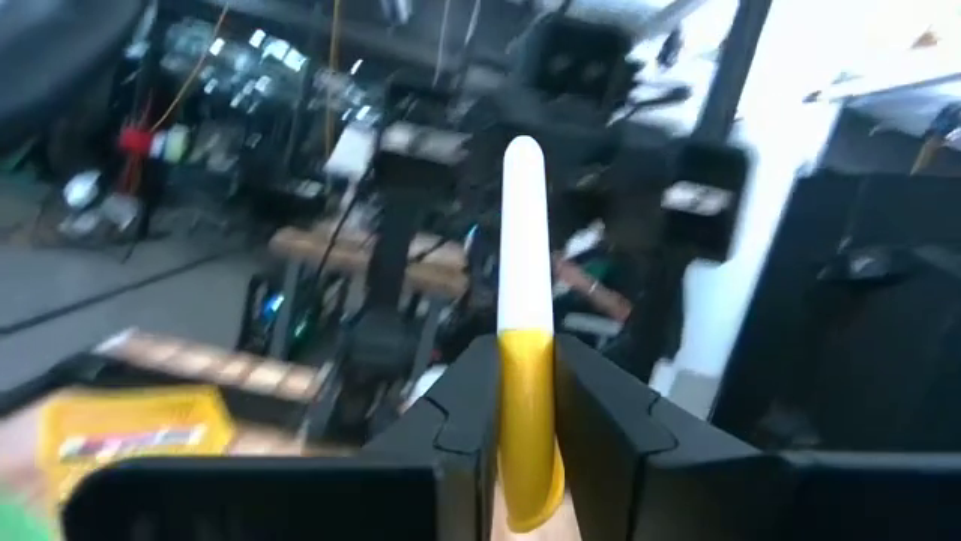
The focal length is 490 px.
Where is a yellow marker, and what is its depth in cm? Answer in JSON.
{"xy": [529, 453], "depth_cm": 9.2}
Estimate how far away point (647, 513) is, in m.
0.059
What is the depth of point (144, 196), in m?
4.022
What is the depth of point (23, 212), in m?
3.653
